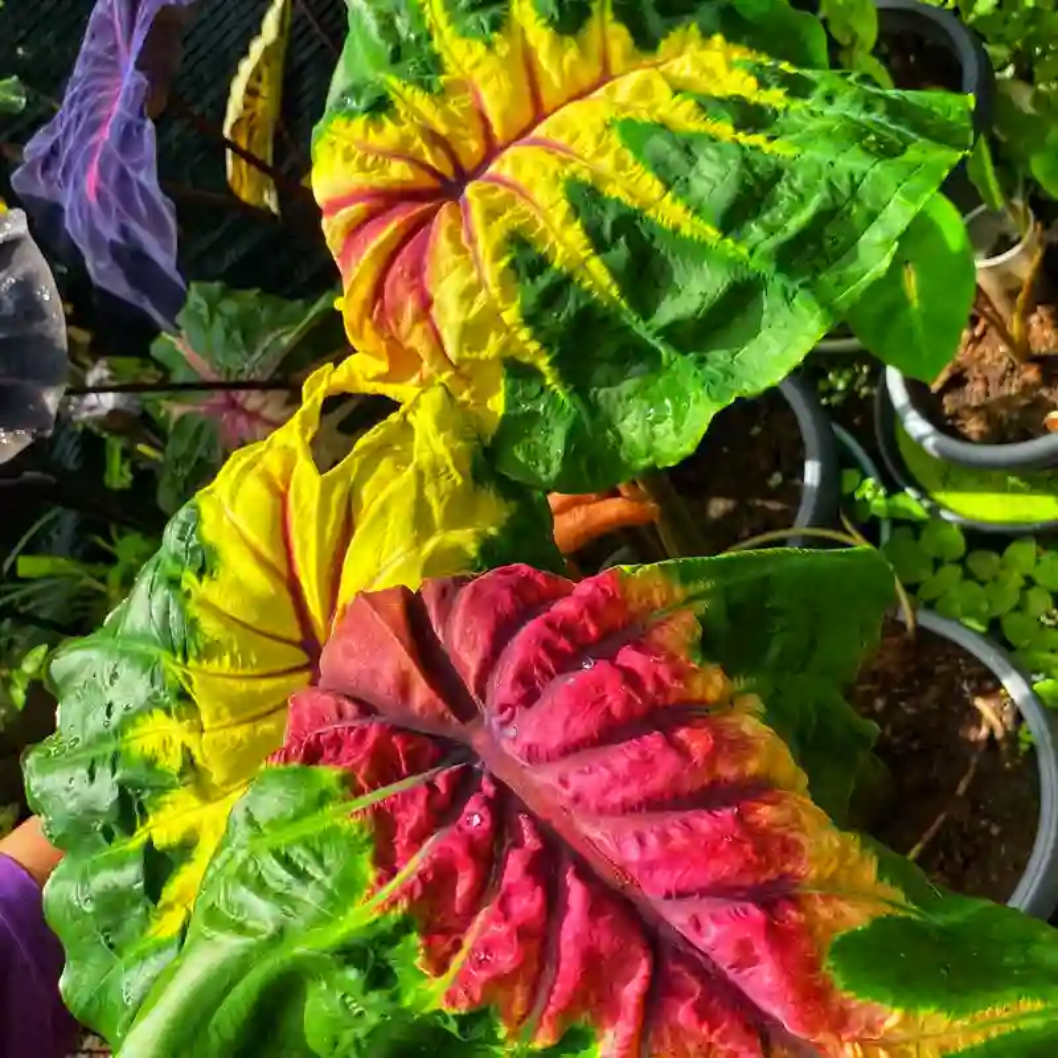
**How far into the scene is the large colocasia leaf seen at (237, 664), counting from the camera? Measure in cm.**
About 82.5 cm

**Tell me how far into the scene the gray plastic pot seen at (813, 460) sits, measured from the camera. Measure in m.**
About 1.067 m

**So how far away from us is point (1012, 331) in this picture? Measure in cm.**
About 105.2 cm

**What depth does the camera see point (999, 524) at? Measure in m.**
About 1.038 m

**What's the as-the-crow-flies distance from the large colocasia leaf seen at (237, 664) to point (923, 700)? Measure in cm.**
About 40.9 cm

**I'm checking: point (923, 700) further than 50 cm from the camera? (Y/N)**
Y

